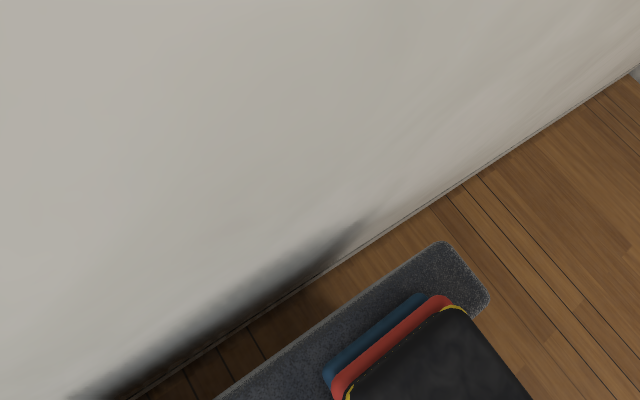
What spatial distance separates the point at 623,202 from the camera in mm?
2091

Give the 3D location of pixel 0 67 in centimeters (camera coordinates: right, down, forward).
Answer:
(-11.6, -4.8, 12.8)

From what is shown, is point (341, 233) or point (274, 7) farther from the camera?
point (341, 233)

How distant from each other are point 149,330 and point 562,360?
176.5 cm

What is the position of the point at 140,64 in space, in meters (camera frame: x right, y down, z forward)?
(-0.082, -0.062, 0.161)

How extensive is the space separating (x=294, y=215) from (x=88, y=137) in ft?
1.15

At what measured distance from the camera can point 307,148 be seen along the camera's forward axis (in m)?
0.35

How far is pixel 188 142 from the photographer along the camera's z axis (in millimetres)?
229

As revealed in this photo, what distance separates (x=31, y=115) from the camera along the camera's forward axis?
151 millimetres

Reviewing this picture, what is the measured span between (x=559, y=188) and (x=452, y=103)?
1919 mm

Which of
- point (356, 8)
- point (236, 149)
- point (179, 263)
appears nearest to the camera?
point (356, 8)

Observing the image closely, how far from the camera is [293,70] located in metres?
0.23

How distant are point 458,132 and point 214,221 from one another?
55.9cm

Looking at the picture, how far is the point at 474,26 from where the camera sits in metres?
0.34

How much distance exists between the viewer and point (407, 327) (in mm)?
645

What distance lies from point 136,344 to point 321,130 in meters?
0.51

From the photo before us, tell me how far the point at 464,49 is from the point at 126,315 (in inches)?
19.68

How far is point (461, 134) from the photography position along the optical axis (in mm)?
764

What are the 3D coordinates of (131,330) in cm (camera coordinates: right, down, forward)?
(-26.9, 18.7, 50.8)

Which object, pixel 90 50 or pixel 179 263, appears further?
pixel 179 263

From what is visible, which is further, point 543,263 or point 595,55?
point 543,263

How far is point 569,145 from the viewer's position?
2211 millimetres

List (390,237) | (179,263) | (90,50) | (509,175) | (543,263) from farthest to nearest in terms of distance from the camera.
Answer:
(509,175) > (543,263) > (390,237) > (179,263) > (90,50)
